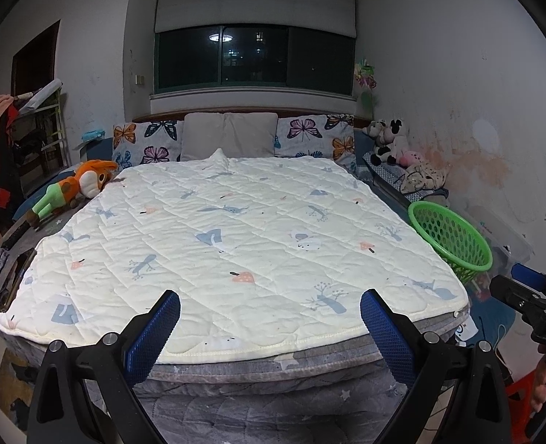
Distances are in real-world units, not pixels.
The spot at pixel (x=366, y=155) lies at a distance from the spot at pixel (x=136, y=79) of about 1.98 metres.
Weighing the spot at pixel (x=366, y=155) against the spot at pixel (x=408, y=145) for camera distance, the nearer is the spot at pixel (x=408, y=145).
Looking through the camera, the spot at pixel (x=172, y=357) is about 0.18 metres away.
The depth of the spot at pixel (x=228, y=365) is 0.19 metres.
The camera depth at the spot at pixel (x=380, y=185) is 1.43 metres.
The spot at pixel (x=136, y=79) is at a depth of 1.36 metres.
